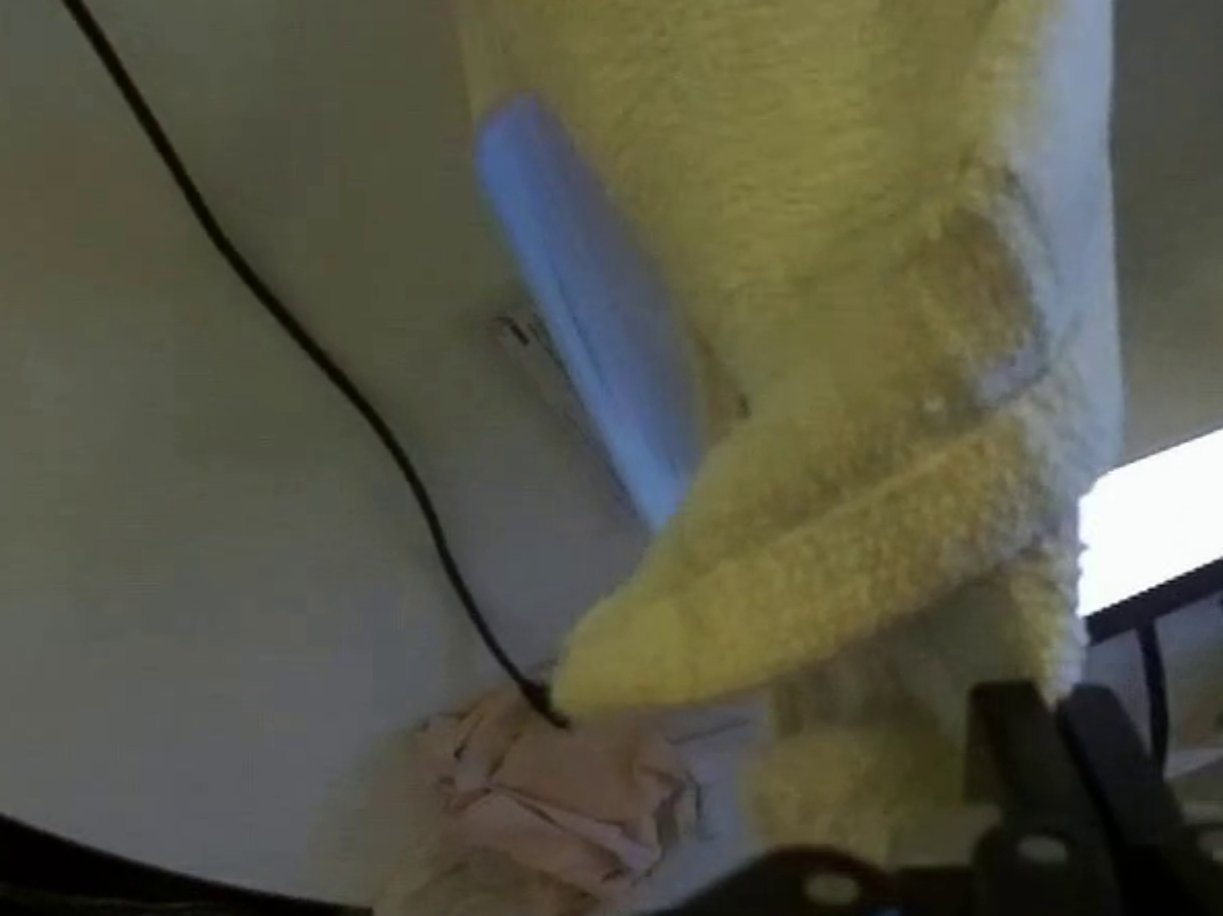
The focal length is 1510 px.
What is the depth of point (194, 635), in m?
0.860
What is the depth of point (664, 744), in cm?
97.2
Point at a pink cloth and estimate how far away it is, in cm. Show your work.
Position in the image: (563, 797)
Edges: (421, 733), (663, 831)
Apparent size = sqrt((663 - 421)^2 + (831 - 733)^2) = 261 px
Physical size: about 17.0 cm
Distance from the camera = focal length * physical size / apparent size = 1510 * 17.0 / 261 = 98.4 cm
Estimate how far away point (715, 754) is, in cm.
100.0
